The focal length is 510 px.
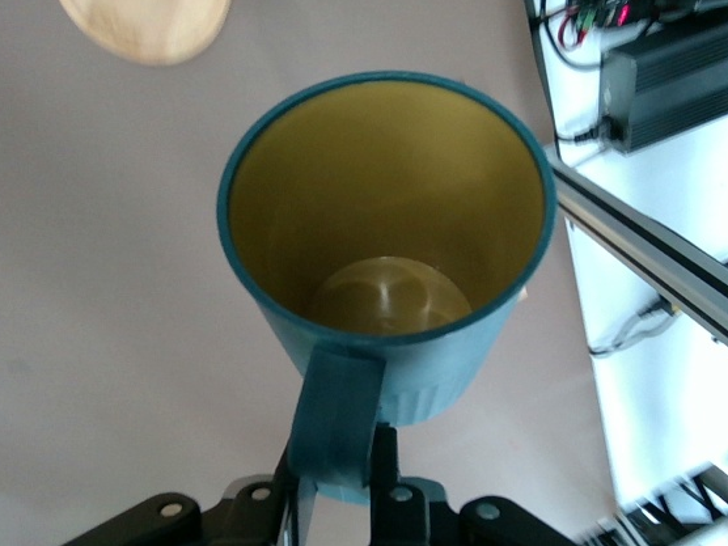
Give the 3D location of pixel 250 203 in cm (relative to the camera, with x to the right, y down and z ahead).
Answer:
(-3.1, -1.9, 14.0)

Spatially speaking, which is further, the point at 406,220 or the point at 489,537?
the point at 406,220

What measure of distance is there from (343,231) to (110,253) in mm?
439

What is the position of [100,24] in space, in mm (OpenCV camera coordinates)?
(-218, -206, 425)

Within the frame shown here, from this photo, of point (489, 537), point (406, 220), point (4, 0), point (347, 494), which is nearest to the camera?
point (489, 537)

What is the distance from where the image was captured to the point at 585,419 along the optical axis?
1.038 metres

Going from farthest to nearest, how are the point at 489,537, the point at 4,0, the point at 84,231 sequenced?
1. the point at 84,231
2. the point at 4,0
3. the point at 489,537

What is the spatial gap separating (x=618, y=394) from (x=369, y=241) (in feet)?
3.294

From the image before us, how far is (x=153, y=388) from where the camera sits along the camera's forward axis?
25.99 inches

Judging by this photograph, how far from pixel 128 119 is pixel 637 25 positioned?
558mm

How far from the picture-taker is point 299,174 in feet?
0.512

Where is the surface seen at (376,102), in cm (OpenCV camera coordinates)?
(0.4, -5.0, 14.9)

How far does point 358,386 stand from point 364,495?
29mm

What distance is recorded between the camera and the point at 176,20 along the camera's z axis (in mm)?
438

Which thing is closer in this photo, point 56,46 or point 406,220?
point 406,220

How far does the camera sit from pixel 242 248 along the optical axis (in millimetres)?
134

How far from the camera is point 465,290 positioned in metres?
0.203

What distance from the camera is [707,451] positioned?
1.335 metres

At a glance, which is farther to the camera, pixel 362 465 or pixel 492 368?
pixel 492 368

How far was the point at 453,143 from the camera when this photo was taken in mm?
157

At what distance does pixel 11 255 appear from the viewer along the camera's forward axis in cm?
51.4

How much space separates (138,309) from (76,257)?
90 millimetres

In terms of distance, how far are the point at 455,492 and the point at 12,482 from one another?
2.530 ft
